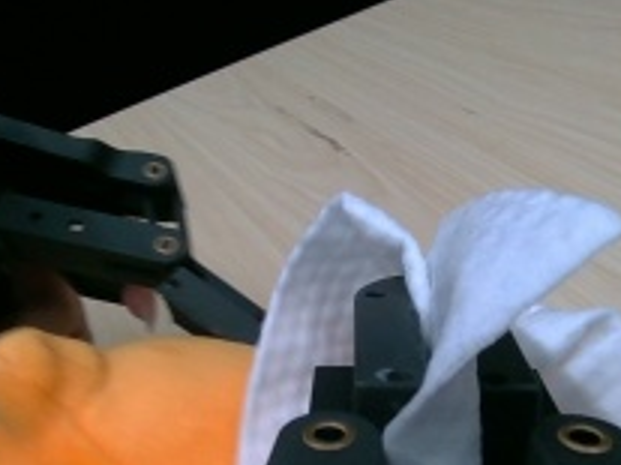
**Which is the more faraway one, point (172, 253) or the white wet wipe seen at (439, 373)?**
point (172, 253)

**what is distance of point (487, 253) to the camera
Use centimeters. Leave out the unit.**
8.8

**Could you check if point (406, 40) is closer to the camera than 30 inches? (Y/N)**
Y

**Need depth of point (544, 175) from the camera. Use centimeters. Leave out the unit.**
33.6

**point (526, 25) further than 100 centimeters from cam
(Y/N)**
N

